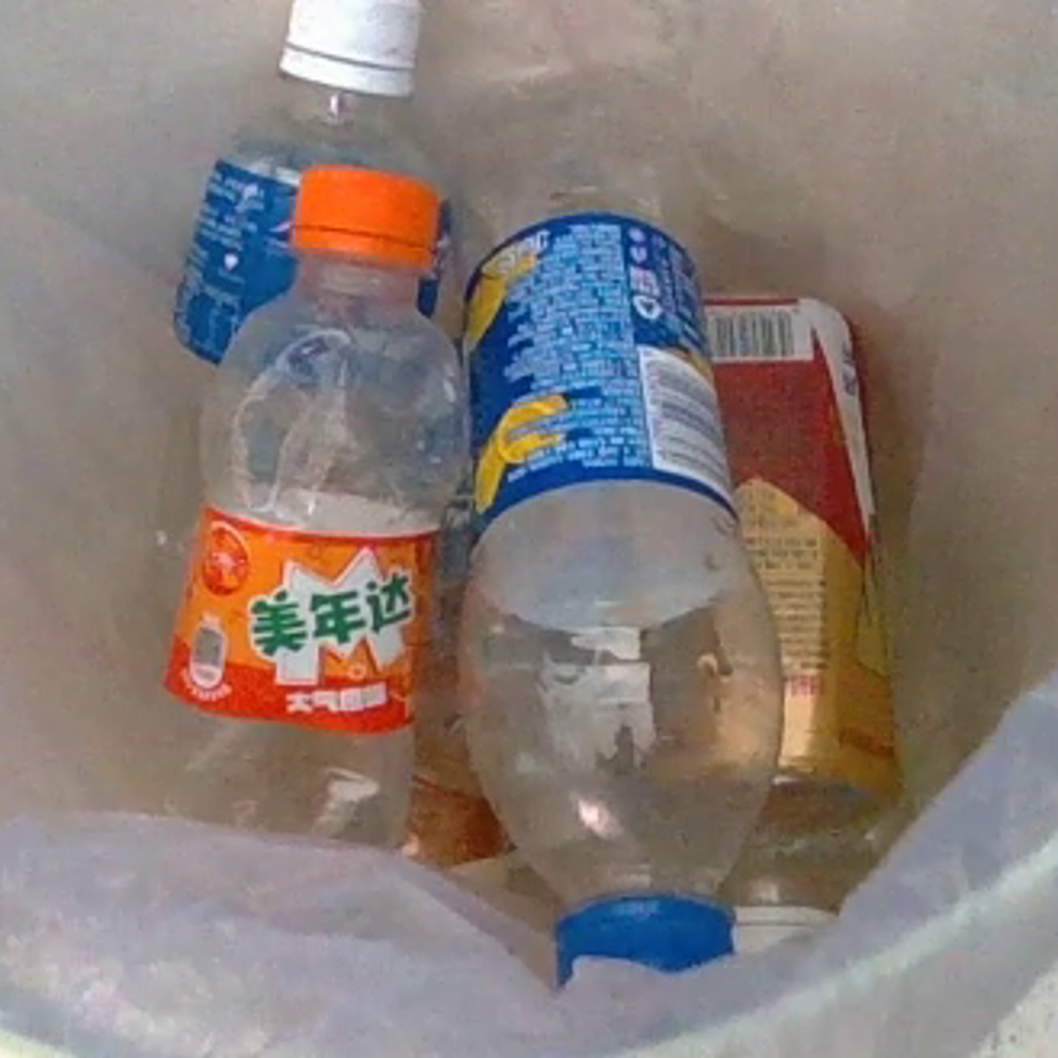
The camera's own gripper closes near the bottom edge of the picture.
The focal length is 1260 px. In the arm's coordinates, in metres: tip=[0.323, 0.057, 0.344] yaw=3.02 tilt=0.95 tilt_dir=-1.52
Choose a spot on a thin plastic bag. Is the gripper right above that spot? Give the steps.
Thin plastic bag: at (368, 950)
Going straight down, the gripper lands at: (541, 1050)
Offset right in the image: about -0.024 m
Offset up in the image: about 0.013 m
Image right, in the arm's axes = (cos(yaw), sin(yaw)) = (cos(3.02), sin(3.02)) = (-0.993, 0.121)
Image up, in the arm's axes = (-sin(yaw), cos(yaw)) = (-0.121, -0.993)
Move = offset right * image right + offset up * image up = -0.024 * (-0.993, 0.121) + 0.013 * (-0.121, -0.993) = (0.022, -0.016) m
New position = tip + move = (0.323, 0.057) + (0.022, -0.016) = (0.345, 0.041) m
Length of the move = sqrt(0.022^2 + (-0.016)^2) = 0.027 m
Lined up (within 0.02 m)? 0.027 >= 0.02, so no
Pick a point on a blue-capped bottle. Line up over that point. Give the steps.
Blue-capped bottle: at (609, 596)
Going straight down, the gripper lands at: (541, 1050)
Offset right in the image: about 0.000 m
Offset up in the image: about 0.088 m
Image right, in the arm's axes = (cos(yaw), sin(yaw)) = (cos(3.02), sin(3.02)) = (-0.993, 0.121)
Image up, in the arm's axes = (-sin(yaw), cos(yaw)) = (-0.121, -0.993)
Move = offset right * image right + offset up * image up = 0.000 * (-0.993, 0.121) + 0.088 * (-0.121, -0.993) = (-0.011, -0.087) m
New position = tip + move = (0.323, 0.057) + (-0.011, -0.087) = (0.312, -0.030) m
Length of the move = sqrt((-0.011)^2 + (-0.087)^2) = 0.088 m
Lined up before the move (within 0.02 m)? 0.088 >= 0.02, so no
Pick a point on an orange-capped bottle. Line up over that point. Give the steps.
Orange-capped bottle: at (319, 532)
Going straight down, the gripper lands at: (541, 1050)
Offset right in the image: about -0.056 m
Offset up in the image: about 0.106 m
Image right, in the arm's axes = (cos(yaw), sin(yaw)) = (cos(3.02), sin(3.02)) = (-0.993, 0.121)
Image up, in the arm's axes = (-sin(yaw), cos(yaw)) = (-0.121, -0.993)
Move = offset right * image right + offset up * image up = -0.056 * (-0.993, 0.121) + 0.106 * (-0.121, -0.993) = (0.043, -0.112) m
New position = tip + move = (0.323, 0.057) + (0.043, -0.112) = (0.366, -0.055) m
Length of the move = sqrt(0.043^2 + (-0.112)^2) = 0.120 m
Lined up before the move (within 0.02 m)? 0.120 >= 0.02, so no
